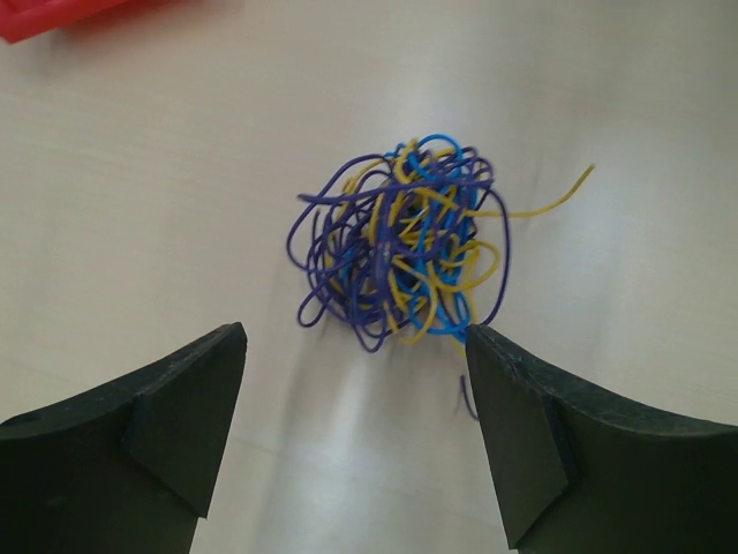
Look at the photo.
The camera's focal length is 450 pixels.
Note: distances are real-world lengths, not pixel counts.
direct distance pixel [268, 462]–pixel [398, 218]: 13 centimetres
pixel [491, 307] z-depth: 21 centimetres
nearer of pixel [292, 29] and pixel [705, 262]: pixel [705, 262]
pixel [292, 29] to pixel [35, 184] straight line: 16 centimetres
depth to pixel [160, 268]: 23 centimetres
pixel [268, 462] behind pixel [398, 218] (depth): 4 centimetres
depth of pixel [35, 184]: 24 centimetres
